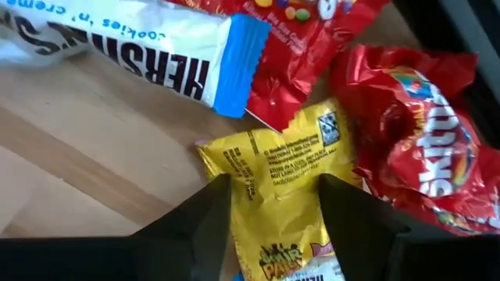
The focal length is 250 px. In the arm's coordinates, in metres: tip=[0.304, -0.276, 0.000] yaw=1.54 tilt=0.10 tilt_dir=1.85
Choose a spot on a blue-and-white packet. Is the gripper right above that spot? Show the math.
Blue-and-white packet: pixel (148, 54)
Spot straight below the gripper: (279, 183)
Error right in the image ≈ -0.042 m
Error up in the image ≈ 0.053 m
Image right, in the arm's axes = (cos(yaw), sin(yaw)) = (cos(1.54), sin(1.54)) = (0.031, 1.000)
Image up, in the arm's axes = (-sin(yaw), cos(yaw)) = (-1.000, 0.031)
Move = error right · image right + error up · image up = -0.042 · (0.031, 1.000) + 0.053 · (-1.000, 0.031) = (-0.054, -0.040) m
Goal = tip + move = (0.304, -0.276) + (-0.054, -0.040) = (0.250, -0.316) m
Distance to move = √((-0.054)² + (-0.040)²) = 0.067 m
Lined up (within 0.02 m)? 0.067 ≥ 0.02, so no
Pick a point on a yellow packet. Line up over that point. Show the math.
Yellow packet: pixel (289, 168)
Spot straight below the gripper: (279, 183)
Error right in the image ≈ 0.002 m
Error up in the image ≈ 0.012 m
Image right, in the arm's axes = (cos(yaw), sin(yaw)) = (cos(1.54), sin(1.54)) = (0.031, 1.000)
Image up, in the arm's axes = (-sin(yaw), cos(yaw)) = (-1.000, 0.031)
Move = error right · image right + error up · image up = 0.002 · (0.031, 1.000) + 0.012 · (-1.000, 0.031) = (-0.012, 0.002) m
Goal = tip + move = (0.304, -0.276) + (-0.012, 0.002) = (0.292, -0.274) m
Distance to move = √((-0.012)² + 0.002²) = 0.012 m
Lined up before the move (within 0.02 m)? 0.012 < 0.02, so yes
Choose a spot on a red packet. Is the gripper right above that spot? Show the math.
Red packet: pixel (423, 148)
Spot straight below the gripper: (279, 183)
Error right in the image ≈ 0.049 m
Error up in the image ≈ 0.021 m
Image right, in the arm's axes = (cos(yaw), sin(yaw)) = (cos(1.54), sin(1.54)) = (0.031, 1.000)
Image up, in the arm's axes = (-sin(yaw), cos(yaw)) = (-1.000, 0.031)
Move = error right · image right + error up · image up = 0.049 · (0.031, 1.000) + 0.021 · (-1.000, 0.031) = (-0.019, 0.050) m
Goal = tip + move = (0.304, -0.276) + (-0.019, 0.050) = (0.285, -0.226) m
Distance to move = √((-0.019)² + 0.050²) = 0.053 m
Lined up (within 0.02 m)? 0.053 ≥ 0.02, so no
